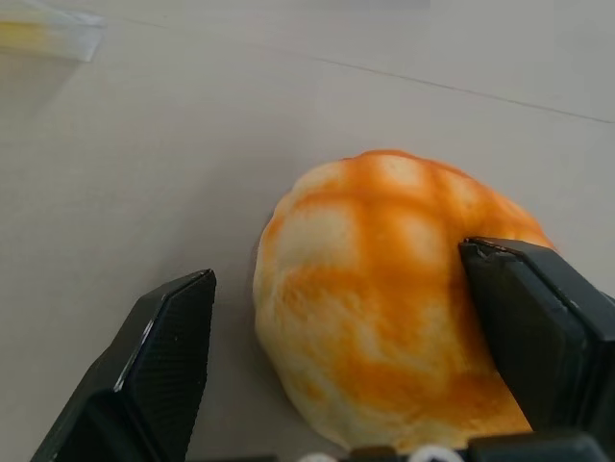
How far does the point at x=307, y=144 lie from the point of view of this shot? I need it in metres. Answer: 0.153 metres
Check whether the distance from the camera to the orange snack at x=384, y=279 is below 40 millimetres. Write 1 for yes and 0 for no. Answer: 0
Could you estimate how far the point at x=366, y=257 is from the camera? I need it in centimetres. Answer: 7.8 centimetres
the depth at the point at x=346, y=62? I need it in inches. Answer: 7.7 inches
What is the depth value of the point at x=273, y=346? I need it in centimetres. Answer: 9.0 centimetres
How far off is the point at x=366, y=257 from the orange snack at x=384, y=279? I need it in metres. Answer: 0.006 metres
